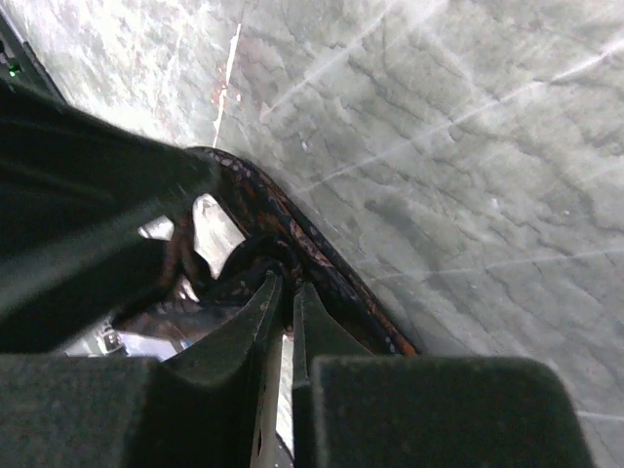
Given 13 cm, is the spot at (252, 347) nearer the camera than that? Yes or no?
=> yes
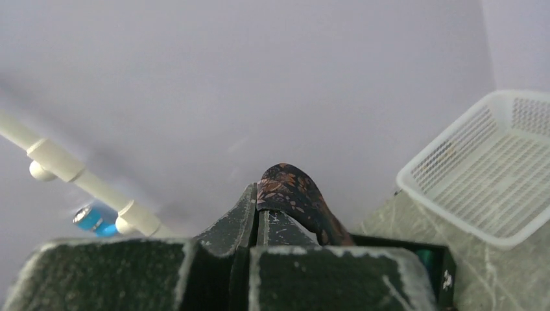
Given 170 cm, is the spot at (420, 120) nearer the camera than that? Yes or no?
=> yes
